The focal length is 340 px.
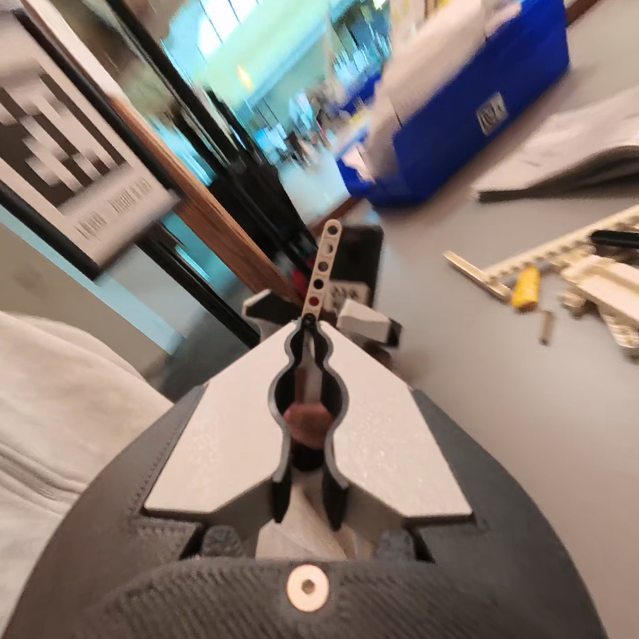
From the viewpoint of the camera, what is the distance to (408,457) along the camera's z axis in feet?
0.238

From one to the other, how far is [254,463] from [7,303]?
4.693m

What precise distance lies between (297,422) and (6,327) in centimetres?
22.9

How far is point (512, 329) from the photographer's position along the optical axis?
0.244m

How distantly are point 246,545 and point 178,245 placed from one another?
2058mm

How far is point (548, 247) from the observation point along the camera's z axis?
10.32 inches

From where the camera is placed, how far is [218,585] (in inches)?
1.80

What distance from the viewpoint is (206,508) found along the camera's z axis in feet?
0.198

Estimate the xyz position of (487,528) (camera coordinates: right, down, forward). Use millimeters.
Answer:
(30, 38, 59)

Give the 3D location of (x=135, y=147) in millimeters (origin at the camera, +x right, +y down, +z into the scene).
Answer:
(-298, -272, 570)

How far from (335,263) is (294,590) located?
26.4 centimetres

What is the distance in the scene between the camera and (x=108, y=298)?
3.867m

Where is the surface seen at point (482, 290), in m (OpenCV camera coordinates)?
(0.136, -0.023, 0.295)

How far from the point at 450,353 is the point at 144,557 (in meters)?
0.249

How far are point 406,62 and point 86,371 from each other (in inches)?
19.40

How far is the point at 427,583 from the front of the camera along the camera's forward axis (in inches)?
1.86

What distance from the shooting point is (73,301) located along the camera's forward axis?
3.657m

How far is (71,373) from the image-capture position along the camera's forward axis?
0.810ft
